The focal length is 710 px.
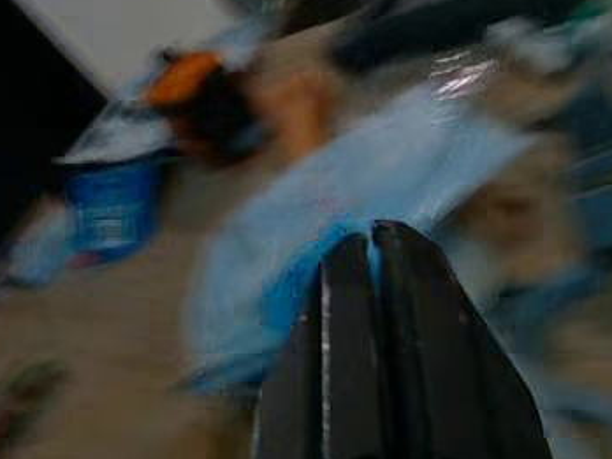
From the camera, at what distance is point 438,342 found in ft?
0.264

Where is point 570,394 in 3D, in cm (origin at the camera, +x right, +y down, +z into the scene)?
(9.9, 6.1, 27.7)

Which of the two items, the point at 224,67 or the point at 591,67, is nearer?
the point at 591,67

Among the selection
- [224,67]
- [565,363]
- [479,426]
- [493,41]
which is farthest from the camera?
[224,67]

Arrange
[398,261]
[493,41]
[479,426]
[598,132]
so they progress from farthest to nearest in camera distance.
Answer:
[493,41] → [598,132] → [398,261] → [479,426]

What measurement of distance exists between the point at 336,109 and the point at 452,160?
23.6cm

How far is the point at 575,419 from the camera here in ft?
0.880

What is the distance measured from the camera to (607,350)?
11.07 inches

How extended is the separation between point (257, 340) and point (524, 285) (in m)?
0.118

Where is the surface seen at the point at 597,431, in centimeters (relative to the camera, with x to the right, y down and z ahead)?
(10.1, 7.0, 26.1)

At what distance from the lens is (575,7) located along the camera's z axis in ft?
1.464

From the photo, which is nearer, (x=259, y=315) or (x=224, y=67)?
(x=259, y=315)

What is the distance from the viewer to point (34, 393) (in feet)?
1.765

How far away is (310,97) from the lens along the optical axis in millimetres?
546

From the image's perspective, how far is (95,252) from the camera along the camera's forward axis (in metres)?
0.612

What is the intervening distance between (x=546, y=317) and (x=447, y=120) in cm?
10.0

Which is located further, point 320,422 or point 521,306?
point 521,306

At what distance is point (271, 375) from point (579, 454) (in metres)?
0.209

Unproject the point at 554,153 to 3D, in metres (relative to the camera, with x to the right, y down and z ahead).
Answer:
(0.124, -0.038, 0.359)

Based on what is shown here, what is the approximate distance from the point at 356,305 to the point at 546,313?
240 mm

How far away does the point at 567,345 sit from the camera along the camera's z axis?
0.293 m

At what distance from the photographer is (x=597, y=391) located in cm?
27.3

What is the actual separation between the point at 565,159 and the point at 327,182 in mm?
118
